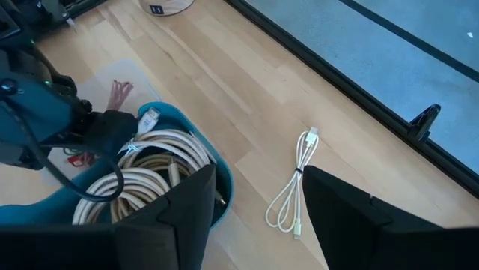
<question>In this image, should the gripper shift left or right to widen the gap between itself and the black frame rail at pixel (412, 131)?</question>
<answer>left</answer>
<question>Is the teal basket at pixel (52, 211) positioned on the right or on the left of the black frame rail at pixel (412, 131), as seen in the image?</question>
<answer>left</answer>
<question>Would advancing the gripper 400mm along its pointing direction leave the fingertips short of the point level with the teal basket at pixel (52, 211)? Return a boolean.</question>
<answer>False</answer>
